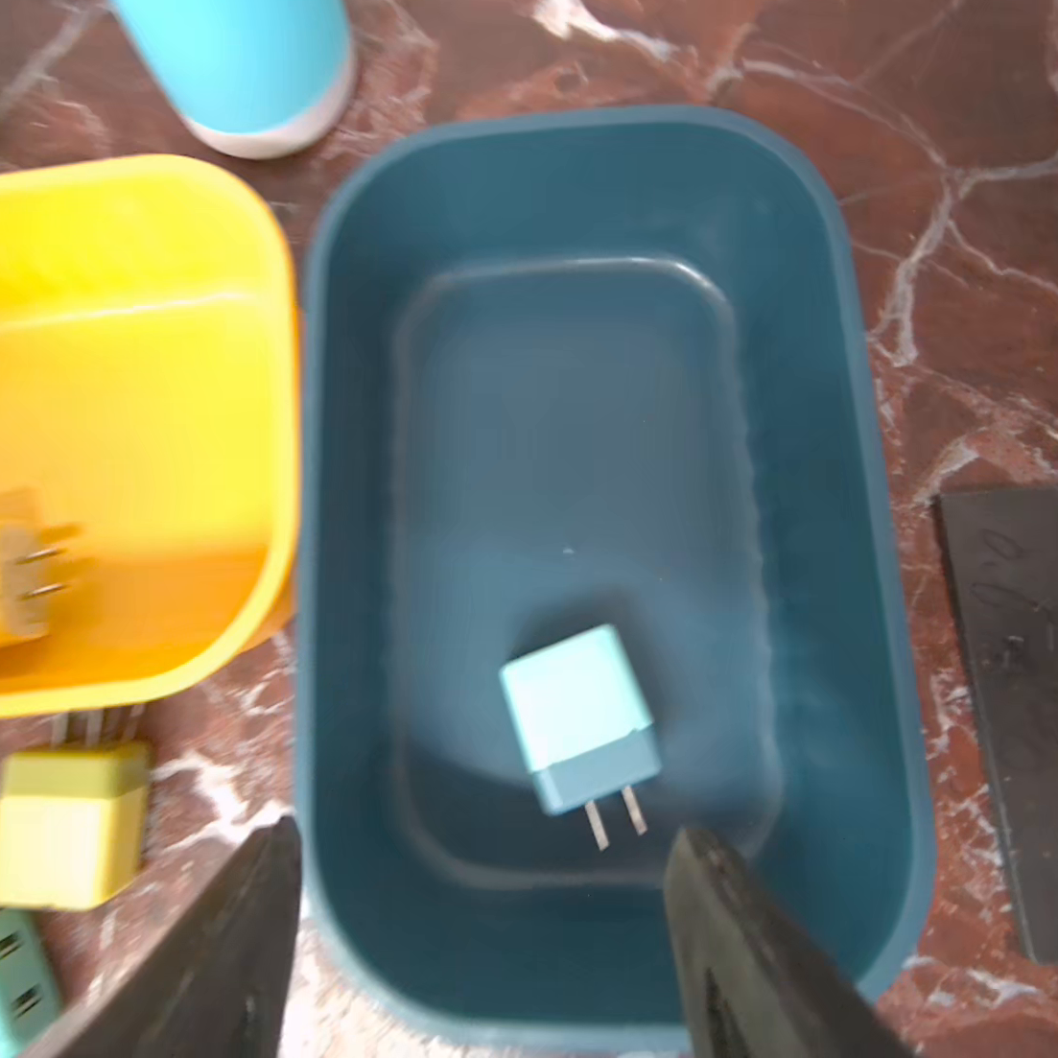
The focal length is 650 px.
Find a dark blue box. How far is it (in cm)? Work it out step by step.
Position in the image: (866, 407)
Edge pixels: (299, 611), (895, 555)
Apparent size = √((895 − 299)² + (611 − 555)²) = 599 px
True size ≈ 16.4 cm
Depth = focal length × true size / apparent size = 650 × 16.4 / 599 = 17.8 cm
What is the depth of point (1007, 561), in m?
0.231
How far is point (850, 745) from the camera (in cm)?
18.8
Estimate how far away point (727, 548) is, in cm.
23.8
